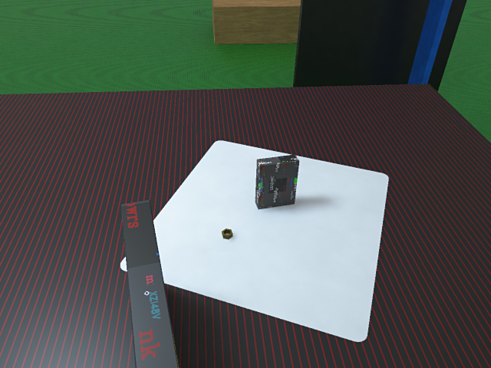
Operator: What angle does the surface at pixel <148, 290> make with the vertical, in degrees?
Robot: ~90°.
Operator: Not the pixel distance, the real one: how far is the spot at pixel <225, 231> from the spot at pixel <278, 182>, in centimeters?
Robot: ~10.0 centimetres.
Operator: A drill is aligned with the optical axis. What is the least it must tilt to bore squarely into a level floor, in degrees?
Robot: ~52°.
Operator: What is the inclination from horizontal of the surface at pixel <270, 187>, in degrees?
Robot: ~90°.
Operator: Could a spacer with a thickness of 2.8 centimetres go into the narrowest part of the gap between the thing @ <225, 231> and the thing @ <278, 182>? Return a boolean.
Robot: True
